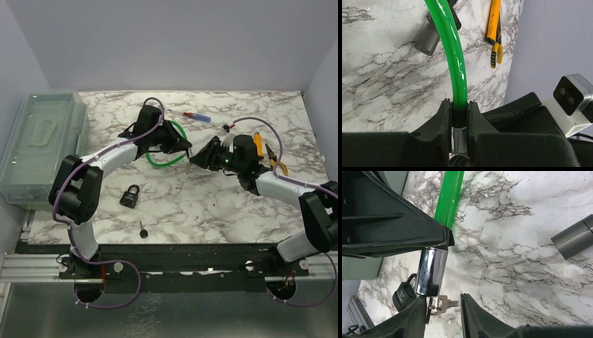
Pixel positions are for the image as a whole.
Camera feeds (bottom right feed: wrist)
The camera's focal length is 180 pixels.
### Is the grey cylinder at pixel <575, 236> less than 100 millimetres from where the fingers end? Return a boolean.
false

